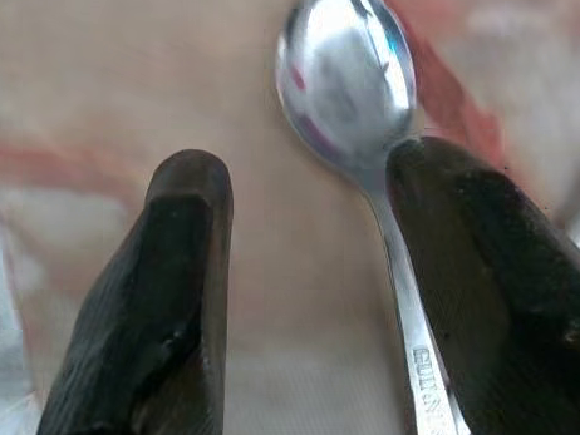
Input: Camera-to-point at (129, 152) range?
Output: ~142 millimetres
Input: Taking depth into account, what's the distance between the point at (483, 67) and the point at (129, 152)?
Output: ~114 millimetres
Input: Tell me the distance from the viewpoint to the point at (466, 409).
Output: ~76 millimetres
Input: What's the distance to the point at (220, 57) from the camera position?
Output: ~151 millimetres
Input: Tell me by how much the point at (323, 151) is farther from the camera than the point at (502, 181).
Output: ~64 millimetres
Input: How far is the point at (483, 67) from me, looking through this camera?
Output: ~160 millimetres
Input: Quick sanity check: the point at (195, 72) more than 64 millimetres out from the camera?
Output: Yes
